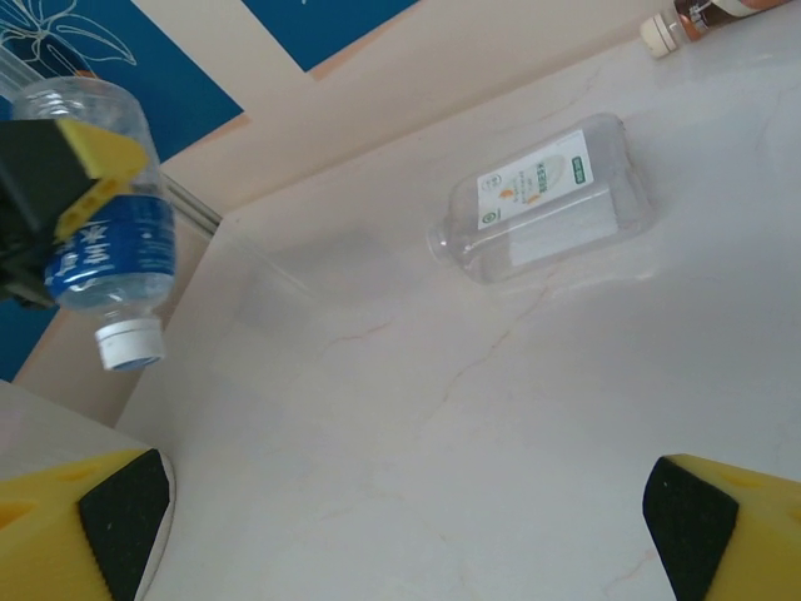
Is the gripper located right or left of the white cap located at (132, 344) in the camera view?
A: right
B: left
A
which direction should the gripper slide sideways so it gets farther from the blue-labelled bottle?
A: left
B: right
B
